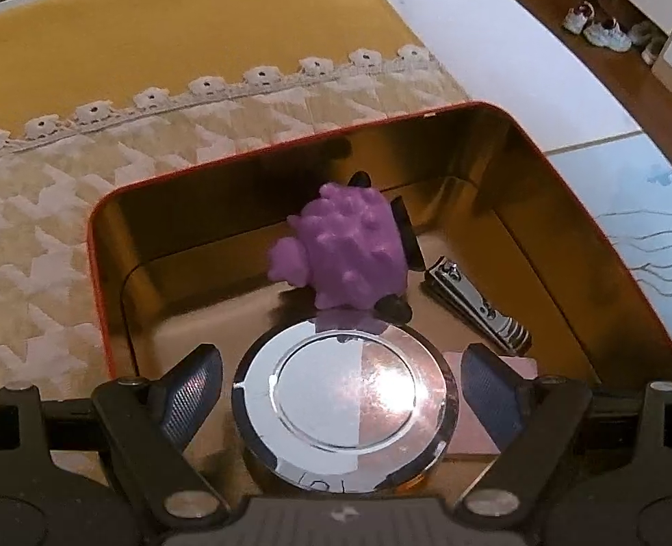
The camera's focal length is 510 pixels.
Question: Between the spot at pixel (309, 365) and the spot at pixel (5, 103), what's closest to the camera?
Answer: spot at pixel (309, 365)

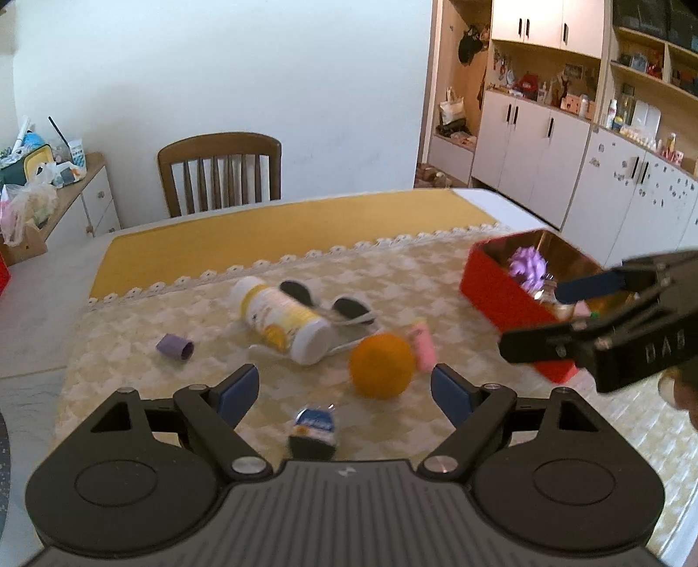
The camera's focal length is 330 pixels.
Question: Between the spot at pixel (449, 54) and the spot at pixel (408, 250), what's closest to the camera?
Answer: spot at pixel (408, 250)

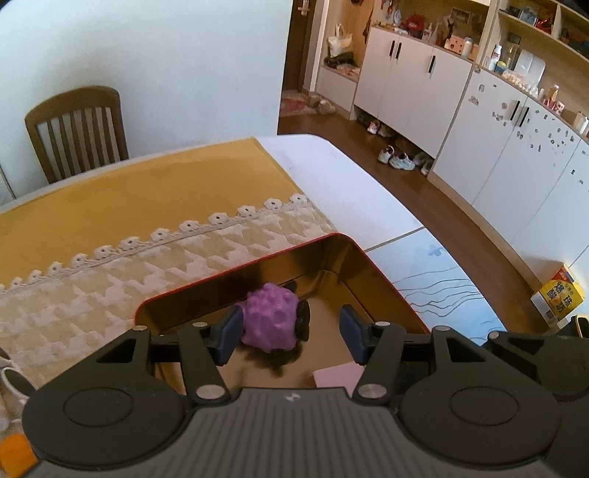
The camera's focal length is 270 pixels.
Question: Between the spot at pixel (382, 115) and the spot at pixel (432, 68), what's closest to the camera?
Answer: spot at pixel (432, 68)

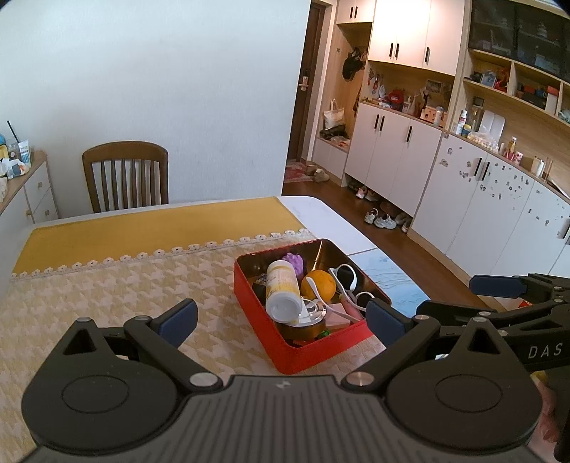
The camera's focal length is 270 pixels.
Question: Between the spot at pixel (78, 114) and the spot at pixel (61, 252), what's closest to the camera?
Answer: spot at pixel (61, 252)

